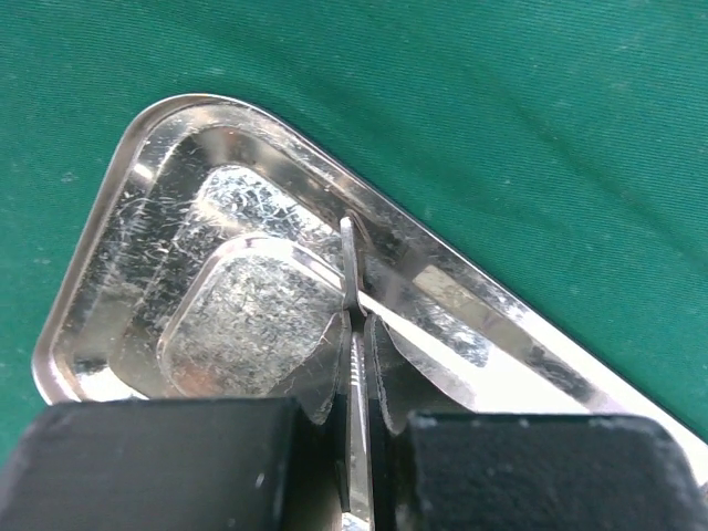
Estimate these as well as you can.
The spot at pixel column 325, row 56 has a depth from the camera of 11 centimetres.
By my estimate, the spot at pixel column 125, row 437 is 3 centimetres from the camera.
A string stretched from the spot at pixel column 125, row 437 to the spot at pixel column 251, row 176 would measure 10 centimetres.
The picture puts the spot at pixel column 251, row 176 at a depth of 13 centimetres.
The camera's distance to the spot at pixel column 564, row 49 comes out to 10 centimetres.
